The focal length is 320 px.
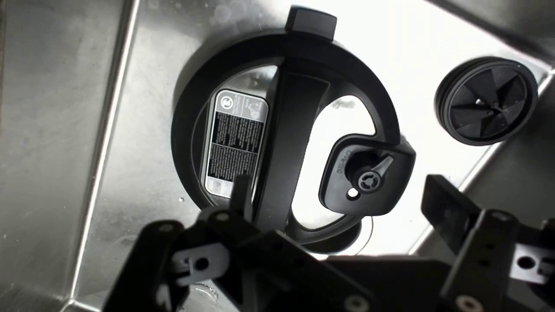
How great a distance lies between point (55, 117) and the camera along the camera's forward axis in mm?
249

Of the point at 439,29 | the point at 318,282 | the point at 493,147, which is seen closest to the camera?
the point at 318,282

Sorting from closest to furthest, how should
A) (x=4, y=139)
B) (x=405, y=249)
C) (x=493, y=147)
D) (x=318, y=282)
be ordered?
(x=318, y=282)
(x=4, y=139)
(x=493, y=147)
(x=405, y=249)

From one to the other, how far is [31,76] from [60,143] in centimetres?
8.3

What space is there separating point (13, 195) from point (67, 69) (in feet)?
0.333

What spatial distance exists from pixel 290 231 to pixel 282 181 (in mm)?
80

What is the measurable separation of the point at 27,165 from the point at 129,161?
12.1cm

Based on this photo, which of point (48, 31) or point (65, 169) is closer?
point (48, 31)

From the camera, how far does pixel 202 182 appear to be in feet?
1.029

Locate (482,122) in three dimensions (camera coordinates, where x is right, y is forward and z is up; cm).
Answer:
(19.3, 30.3, 3.3)

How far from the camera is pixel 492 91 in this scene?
28.9cm

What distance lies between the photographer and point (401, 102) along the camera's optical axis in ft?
1.038

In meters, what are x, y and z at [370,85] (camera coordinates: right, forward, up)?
(0.076, 0.267, 0.060)

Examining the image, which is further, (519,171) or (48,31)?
(519,171)

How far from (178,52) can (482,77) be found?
0.926 ft

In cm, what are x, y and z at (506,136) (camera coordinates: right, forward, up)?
(21.8, 30.6, 1.9)

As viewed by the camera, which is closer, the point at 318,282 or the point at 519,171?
the point at 318,282

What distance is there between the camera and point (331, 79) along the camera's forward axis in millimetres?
259

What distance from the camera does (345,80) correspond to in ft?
0.857

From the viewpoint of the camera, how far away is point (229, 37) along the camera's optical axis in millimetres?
300

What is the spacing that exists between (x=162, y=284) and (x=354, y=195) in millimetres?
241

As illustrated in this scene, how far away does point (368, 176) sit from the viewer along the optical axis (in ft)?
0.888

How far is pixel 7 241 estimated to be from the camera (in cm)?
25.2
